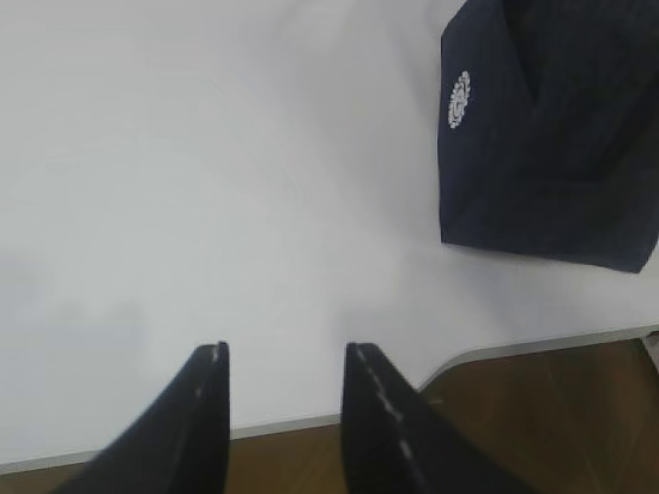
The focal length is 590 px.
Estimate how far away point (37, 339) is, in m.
0.363
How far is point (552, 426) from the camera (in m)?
1.017
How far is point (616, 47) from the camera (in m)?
0.252
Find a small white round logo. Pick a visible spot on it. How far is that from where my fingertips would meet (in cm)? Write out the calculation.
Where the fingertips would meet: pixel (286, 386), depth: about 12.0 cm
Small white round logo: pixel (460, 97), depth: about 37.5 cm
Forward = object depth - fingertip depth = 37.5 - 12.0 = 25.5 cm
Right of the fingertips: about 11.5 cm
Down from the fingertips: about -11.6 cm
Straight-line distance = sqrt(forward^2 + right^2 + down^2) = sqrt(25.5^2 + 11.5^2 + (-11.6)^2) = 30.3 cm
